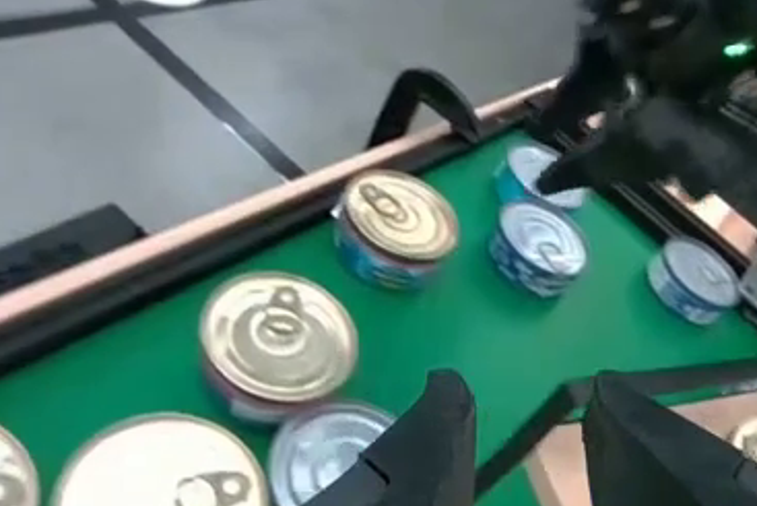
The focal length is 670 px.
Is the right half of the image free of the blue-labelled tin at column 694, row 277?
no
If the camera pans steadily, which direction, right or left, makes the blue-labelled tin at column 694, row 277 drop out of view soonest?
left
